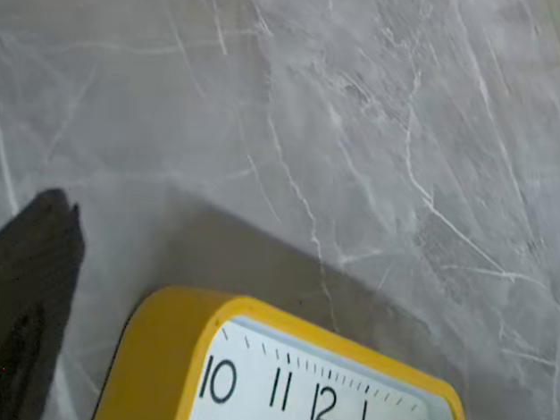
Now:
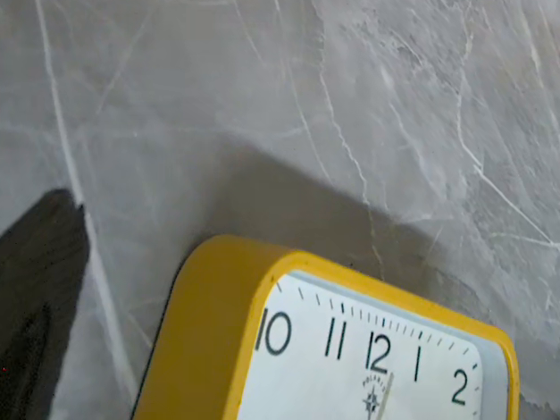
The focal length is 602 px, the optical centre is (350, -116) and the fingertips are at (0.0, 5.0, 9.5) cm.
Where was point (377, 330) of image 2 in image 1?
[323, 382]
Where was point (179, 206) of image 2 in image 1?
[126, 254]
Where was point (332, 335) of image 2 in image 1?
[277, 386]
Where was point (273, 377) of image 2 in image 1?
[218, 417]
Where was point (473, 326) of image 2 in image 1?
[422, 380]
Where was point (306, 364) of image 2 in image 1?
[250, 413]
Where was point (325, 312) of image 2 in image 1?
[271, 362]
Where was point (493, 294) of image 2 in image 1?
[445, 327]
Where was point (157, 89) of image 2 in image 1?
[104, 138]
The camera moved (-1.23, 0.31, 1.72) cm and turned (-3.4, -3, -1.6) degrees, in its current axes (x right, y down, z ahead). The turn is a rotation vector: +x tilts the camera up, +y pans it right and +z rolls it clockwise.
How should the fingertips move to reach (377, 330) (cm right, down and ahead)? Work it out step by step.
Same point in image 1: (323, 382)
Lens distortion: small
Corrected for the turn = (323, 382) rotated by (3.4, 3, 1.6) degrees = (342, 323)
Disparity in x = 342 − 377 = -35 px
Pixels from centre = 342 − 350 = -8 px
Depth = (focal length × move right − pixels from centre × move ahead) ÷ disparity = (602 × (-1.23) − (-8) × 1.72) ÷ (-35) = (-740.46 − (-13.76)) ÷ (-35) = -726.7 ÷ (-35) = 20.8 cm
Right of the camera ≈ 0.9 cm
Down from the camera ≈ 14.5 cm
From the fingertips = (right, down, depth) − fingertips = (0.9, 14.5, 20.8) − (0.0, 5.0, 9.5) = (0.9, 9.5, 11.3) cm
Between the fingers? no
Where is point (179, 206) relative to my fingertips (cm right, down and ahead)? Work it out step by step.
Same point in image 1: (126, 254)
Lens distortion: small
Corrected for the turn = (126, 254) rotated by (3.4, 3, 1.6) degrees = (159, 195)
Disparity in x = 159 − 179 = -20 px
Pixels from centre = 159 − 350 = -191 px
Depth = (focal length × move right − pixels from centre × move ahead) ÷ disparity = (602 × (-1.23) − (-191) × 1.72) ÷ (-20) = (-740.46 − (-328.52)) ÷ (-20) = -411.94 ÷ (-20) = 20.6 cm
Right of the camera ≈ -5.9 cm
Down from the camera ≈ 10.3 cm
From the fingertips = (right, down, depth) − fingertips = (-5.9, 10.3, 20.6) − (0.0, 5.0, 9.5) = (-5.9, 5.3, 11.1) cm
Between the fingers? no
